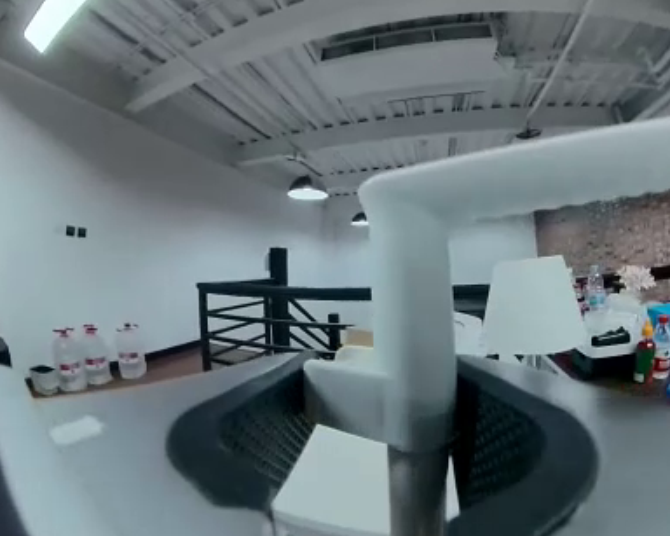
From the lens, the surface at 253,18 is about 152.6 cm away.
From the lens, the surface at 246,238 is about 430.5 cm away.
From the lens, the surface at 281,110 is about 298.4 cm away.
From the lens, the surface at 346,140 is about 321.5 cm away.
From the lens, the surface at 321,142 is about 335.2 cm away.
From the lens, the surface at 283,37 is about 145.1 cm away.
